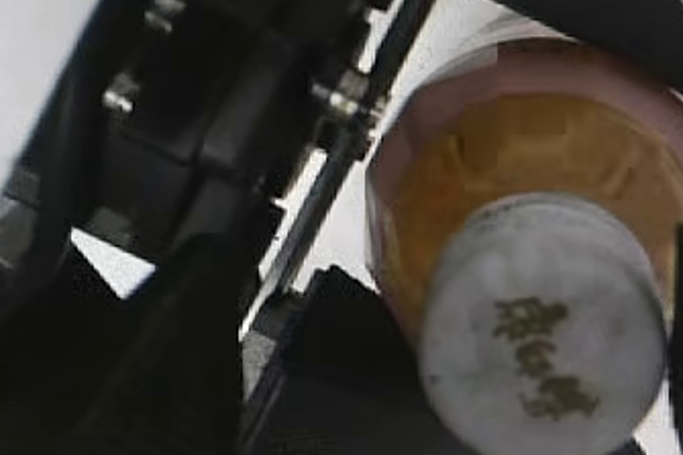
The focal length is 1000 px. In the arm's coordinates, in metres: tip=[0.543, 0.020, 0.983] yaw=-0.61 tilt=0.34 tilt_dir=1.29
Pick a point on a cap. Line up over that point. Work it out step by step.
Cap: at (541, 333)
Where the gripper would land: (460, 307)
Error right in the image ≈ 0.009 m
Error up in the image ≈ 0.000 m
Image right, in the arm's axes = (cos(yaw), sin(yaw)) = (cos(-0.61), sin(-0.61)) = (0.820, -0.573)
Image up, in the arm's axes = (-sin(yaw), cos(yaw)) = (0.573, 0.820)
Move = error right * image right + error up * image up = 0.009 * (0.820, -0.573) + 0.000 * (0.573, 0.820) = (0.007, -0.005) m
Target = tip + move = (0.543, 0.020) + (0.007, -0.005) = (0.550, 0.015) m
Length of the move = sqrt(0.007^2 + (-0.005)^2) = 0.009 m
Already lined up (within 0.02 m)? 0.009 < 0.02, so yes
